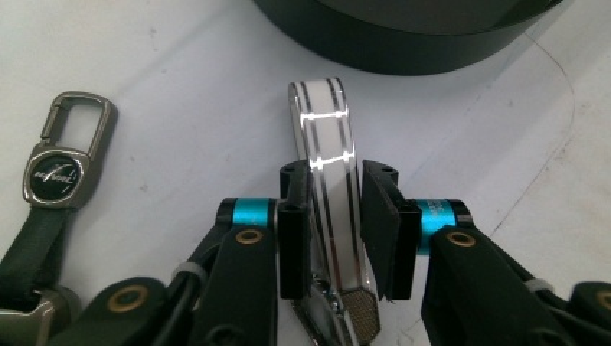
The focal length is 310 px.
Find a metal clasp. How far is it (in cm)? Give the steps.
Position in the image: (62, 169)
Endpoints: (52, 206), (86, 93)
Size in pixels = sqrt((86 - 52)^2 + (206 - 93)^2) = 118 px
Actual size ≈ 4.2 cm
Distance = focal length * actual size / size in pixels = 310 * 4.2 / 118 = 11.0 cm
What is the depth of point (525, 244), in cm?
11.8
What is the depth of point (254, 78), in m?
0.123
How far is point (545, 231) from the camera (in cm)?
11.9
